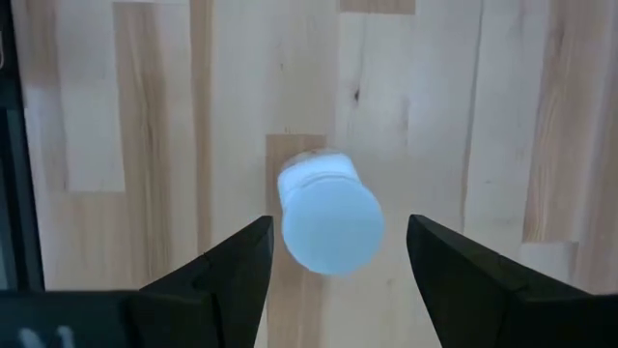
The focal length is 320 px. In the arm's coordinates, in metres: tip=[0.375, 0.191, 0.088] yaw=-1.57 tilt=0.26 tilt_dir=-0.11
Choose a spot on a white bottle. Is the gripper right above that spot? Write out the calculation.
White bottle: at (333, 218)
Spot straight below the gripper: (339, 222)
Error right in the image ~ -0.002 m
Error up in the image ~ 0.002 m
Image right, in the arm's axes = (cos(yaw), sin(yaw)) = (cos(-1.57), sin(-1.57)) = (0.001, -1.000)
Image up, in the arm's axes = (-sin(yaw), cos(yaw)) = (1.000, 0.001)
Move = error right * image right + error up * image up = -0.002 * (0.001, -1.000) + 0.002 * (1.000, 0.001) = (0.002, 0.002) m
Goal = tip + move = (0.375, 0.191) + (0.002, 0.002) = (0.377, 0.193) m
Length of the move = sqrt(0.002**2 + 0.002**2) = 0.003 m
Lined up (within 0.02 m)? 0.003 < 0.02, so yes
